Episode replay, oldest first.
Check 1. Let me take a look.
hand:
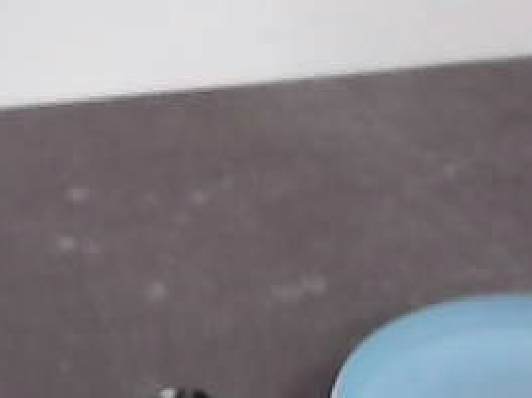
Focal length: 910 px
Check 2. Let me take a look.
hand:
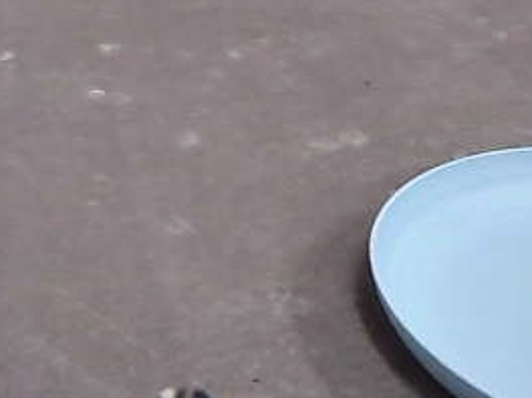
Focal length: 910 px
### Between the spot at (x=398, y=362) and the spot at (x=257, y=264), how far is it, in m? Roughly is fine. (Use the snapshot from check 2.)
0.08 metres

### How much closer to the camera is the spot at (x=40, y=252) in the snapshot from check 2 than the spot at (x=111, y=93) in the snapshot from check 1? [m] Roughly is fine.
0.41 metres

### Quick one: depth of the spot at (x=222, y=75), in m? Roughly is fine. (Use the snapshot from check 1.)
0.82 metres

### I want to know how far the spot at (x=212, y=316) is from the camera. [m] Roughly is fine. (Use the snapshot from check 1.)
0.47 metres

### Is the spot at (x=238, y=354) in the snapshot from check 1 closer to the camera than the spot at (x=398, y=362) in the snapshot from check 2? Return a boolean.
False

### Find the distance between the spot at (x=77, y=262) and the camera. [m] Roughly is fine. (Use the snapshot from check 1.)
0.53 metres

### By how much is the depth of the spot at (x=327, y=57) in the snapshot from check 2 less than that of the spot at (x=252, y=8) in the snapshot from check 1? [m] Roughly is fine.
0.22 metres

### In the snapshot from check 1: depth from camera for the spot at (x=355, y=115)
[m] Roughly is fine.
0.76 metres

